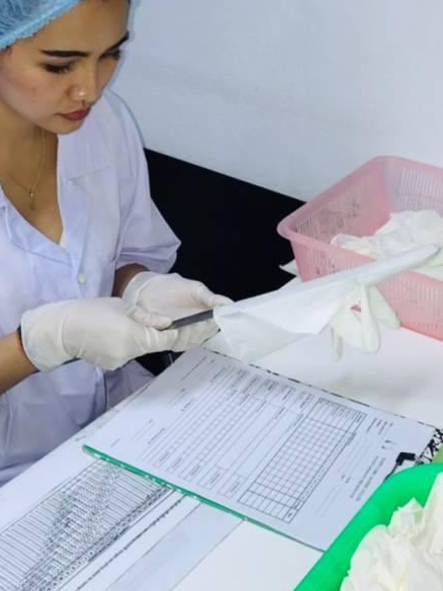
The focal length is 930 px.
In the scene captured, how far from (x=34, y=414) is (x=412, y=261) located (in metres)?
0.62

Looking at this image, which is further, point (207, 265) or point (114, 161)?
point (207, 265)

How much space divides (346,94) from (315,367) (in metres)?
0.63

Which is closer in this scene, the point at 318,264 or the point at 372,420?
the point at 372,420

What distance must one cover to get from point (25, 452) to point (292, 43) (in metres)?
0.89

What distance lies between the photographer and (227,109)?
190 centimetres

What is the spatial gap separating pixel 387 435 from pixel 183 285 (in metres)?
0.38

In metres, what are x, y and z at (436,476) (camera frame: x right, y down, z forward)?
(0.20, 0.17, 0.88)

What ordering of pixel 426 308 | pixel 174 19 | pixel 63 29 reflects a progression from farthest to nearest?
pixel 174 19 → pixel 426 308 → pixel 63 29

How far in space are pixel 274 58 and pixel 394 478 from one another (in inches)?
42.8

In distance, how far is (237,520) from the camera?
1.06m

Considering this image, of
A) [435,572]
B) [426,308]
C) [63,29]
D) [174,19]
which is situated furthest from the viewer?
[174,19]

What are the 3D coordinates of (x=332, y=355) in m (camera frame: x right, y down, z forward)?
(0.16, 0.08, 1.35)

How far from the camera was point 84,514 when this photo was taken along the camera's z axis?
107cm

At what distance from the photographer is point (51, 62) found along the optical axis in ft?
3.89

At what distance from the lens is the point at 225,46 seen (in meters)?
1.83

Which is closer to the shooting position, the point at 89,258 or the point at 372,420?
the point at 372,420

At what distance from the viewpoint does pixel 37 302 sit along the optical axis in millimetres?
1384

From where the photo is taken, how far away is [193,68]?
1903mm

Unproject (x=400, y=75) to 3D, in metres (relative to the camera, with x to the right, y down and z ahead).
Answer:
(0.32, -0.40, 1.65)

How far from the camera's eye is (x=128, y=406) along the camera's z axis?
124cm

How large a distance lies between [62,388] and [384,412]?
1.65 feet

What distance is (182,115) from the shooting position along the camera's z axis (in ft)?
6.50
